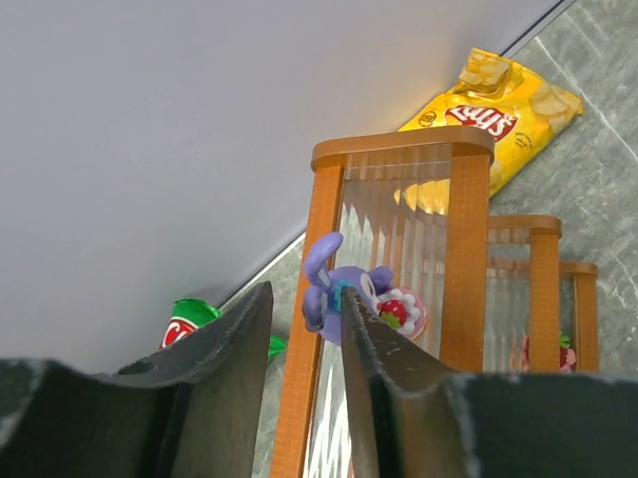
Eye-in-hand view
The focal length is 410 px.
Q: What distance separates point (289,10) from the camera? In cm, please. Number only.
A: 36.0
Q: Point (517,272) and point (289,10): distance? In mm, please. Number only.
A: 348
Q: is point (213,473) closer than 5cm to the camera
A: No
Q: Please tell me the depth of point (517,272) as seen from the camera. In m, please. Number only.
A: 0.444
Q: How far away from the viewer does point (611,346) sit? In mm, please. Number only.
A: 406
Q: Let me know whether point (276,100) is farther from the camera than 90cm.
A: No
